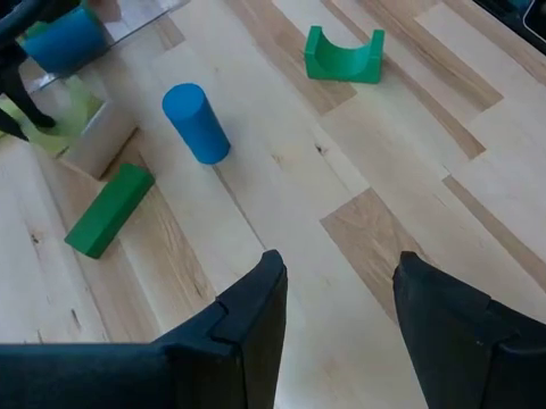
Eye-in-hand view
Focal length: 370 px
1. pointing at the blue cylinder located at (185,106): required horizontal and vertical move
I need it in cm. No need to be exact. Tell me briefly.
The offset is 9 cm left and 4 cm up.
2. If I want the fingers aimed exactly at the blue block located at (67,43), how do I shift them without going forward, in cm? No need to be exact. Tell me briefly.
22 cm left and 8 cm up, then it's aligned.
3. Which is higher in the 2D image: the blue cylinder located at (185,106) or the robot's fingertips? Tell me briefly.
The blue cylinder located at (185,106) is higher in the 2D image.
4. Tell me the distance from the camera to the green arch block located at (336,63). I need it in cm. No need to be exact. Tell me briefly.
Its depth is about 30 cm.
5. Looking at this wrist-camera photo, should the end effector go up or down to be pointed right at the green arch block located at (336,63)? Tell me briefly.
Go up.
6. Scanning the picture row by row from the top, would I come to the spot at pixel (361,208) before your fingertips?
Yes.
